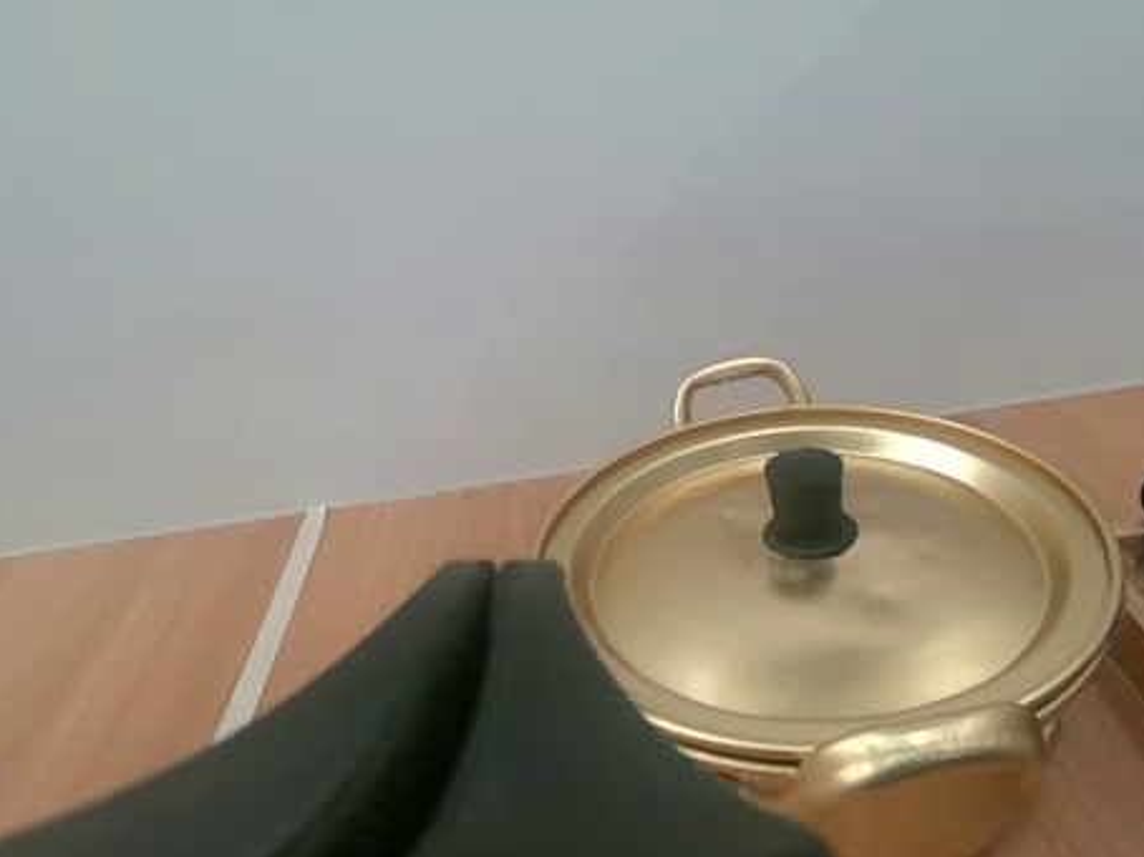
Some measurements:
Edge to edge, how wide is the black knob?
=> 2.1 cm
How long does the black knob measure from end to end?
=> 3.3 cm
